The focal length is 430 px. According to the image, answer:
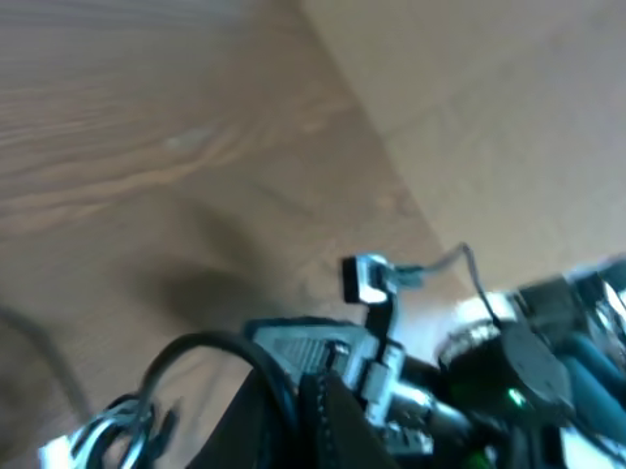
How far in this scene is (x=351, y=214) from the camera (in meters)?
0.73

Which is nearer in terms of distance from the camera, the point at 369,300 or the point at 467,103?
the point at 369,300

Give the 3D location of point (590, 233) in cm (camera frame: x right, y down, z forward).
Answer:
(51.2, -0.1, 80.7)

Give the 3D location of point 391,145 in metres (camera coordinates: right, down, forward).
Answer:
(0.162, -0.185, 0.887)

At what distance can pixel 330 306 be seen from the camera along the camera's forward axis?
1.914 ft

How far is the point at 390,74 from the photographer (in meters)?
0.83

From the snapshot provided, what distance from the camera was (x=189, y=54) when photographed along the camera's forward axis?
0.57 m

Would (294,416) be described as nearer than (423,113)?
Yes

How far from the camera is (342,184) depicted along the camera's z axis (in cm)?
74.5

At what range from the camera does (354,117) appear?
88.9 cm

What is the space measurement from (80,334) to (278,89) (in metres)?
0.51

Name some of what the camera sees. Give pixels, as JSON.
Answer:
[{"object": "black cable", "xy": [211, 339]}, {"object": "white cable", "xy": [103, 431]}]

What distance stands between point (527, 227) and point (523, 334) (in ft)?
1.92

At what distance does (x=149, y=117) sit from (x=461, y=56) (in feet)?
1.88

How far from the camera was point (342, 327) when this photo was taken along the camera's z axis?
0.31m

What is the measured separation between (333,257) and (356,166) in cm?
25.1

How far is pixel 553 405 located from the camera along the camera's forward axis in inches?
11.98

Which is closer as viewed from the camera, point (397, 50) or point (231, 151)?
point (231, 151)
